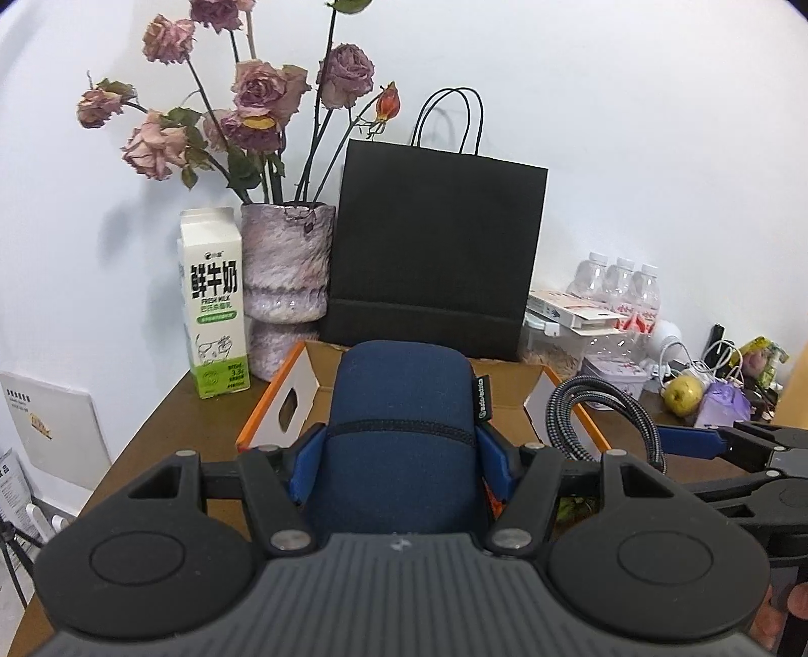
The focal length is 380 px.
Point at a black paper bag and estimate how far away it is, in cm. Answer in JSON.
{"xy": [436, 233], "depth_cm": 44.8}
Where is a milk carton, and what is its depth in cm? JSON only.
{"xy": [208, 242], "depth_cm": 38.2}
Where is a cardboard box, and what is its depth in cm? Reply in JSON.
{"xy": [296, 400], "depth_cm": 40.7}
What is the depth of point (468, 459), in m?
0.13
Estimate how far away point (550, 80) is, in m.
0.47
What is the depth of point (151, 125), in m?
0.27
